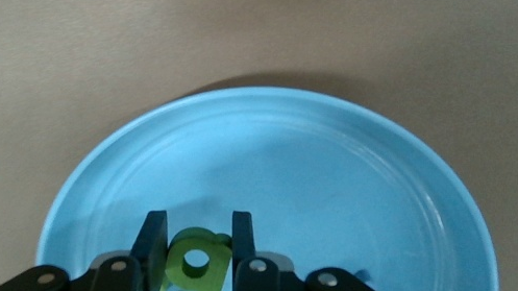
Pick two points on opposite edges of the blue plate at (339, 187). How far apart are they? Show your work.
Real size ≈ 16.7 cm
Opposite edges: (80, 165), (488, 235)
Size in the image = sqrt((488 - 80)^2 + (235 - 165)^2) = 414 px
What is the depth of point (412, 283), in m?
0.19
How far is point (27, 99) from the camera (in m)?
0.19
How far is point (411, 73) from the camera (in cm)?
17.6
